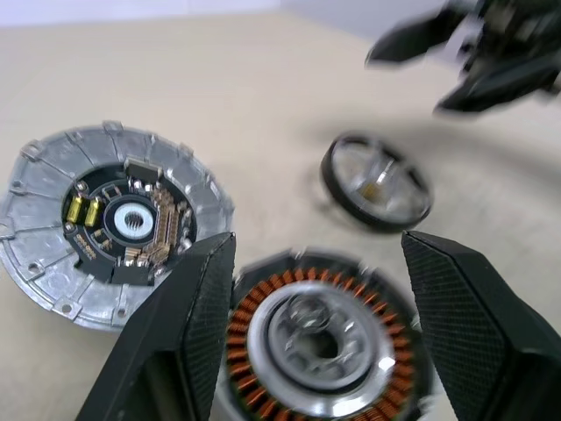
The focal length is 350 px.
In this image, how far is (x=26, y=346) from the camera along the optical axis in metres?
0.137

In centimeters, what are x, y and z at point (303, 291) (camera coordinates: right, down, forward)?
(1.0, 3.5, 15.1)

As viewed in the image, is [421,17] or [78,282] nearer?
[78,282]

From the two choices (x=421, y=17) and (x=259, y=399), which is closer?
(x=259, y=399)

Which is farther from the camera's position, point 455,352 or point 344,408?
point 344,408

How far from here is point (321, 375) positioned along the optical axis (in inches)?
4.86

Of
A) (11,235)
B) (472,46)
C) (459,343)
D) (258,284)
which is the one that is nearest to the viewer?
(459,343)

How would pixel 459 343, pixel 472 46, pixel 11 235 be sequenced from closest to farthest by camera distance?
pixel 459 343 → pixel 11 235 → pixel 472 46

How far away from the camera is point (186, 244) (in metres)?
0.147

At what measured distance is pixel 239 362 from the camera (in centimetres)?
13.0

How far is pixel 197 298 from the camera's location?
0.070 meters

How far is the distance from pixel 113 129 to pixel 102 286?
2.78 inches

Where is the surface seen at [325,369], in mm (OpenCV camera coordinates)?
(17, 58, 125)

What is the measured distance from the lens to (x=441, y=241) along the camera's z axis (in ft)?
0.295

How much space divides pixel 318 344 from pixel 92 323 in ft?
0.265

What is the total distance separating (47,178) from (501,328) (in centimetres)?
14.5

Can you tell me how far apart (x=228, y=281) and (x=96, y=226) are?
0.204 ft

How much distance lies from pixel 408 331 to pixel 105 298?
11.6 cm

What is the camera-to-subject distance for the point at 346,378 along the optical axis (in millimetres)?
123

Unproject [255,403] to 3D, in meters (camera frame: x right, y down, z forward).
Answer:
(-0.008, 0.065, 0.115)

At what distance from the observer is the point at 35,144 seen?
0.127 m

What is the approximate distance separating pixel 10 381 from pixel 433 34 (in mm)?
308

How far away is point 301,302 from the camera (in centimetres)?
14.6
